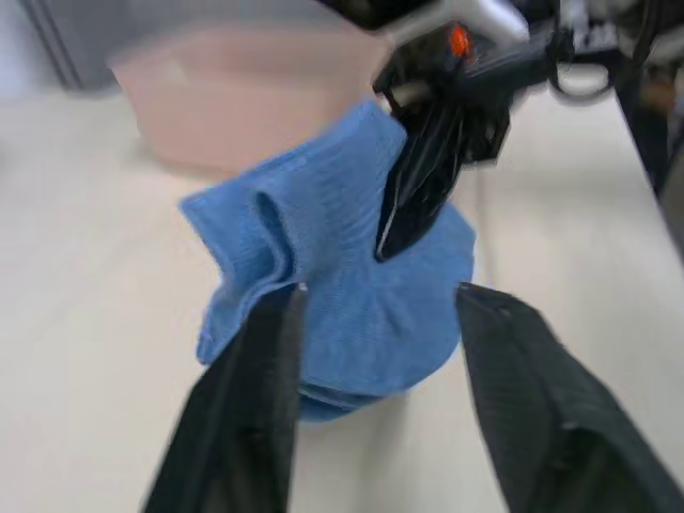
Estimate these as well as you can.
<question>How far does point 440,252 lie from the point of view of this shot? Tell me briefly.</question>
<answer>In this image, the depth of point 440,252 is roughly 178 millimeters.</answer>
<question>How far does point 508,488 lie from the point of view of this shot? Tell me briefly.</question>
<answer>In this image, the depth of point 508,488 is roughly 70 millimeters.</answer>
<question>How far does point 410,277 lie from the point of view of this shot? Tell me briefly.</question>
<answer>In this image, the depth of point 410,277 is roughly 168 millimeters.</answer>
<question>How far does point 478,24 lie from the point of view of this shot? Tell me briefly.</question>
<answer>In this image, the depth of point 478,24 is roughly 176 millimeters.</answer>
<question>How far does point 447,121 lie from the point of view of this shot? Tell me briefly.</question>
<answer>In this image, the depth of point 447,121 is roughly 175 millimeters.</answer>
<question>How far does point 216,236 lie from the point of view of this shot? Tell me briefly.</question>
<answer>In this image, the depth of point 216,236 is roughly 114 millimeters.</answer>
